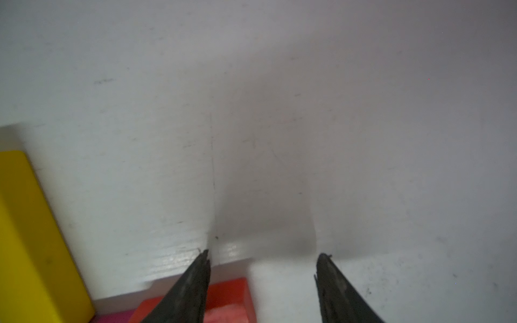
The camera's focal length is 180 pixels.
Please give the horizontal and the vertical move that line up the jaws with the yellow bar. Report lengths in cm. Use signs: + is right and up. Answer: [-10.4, -0.2]
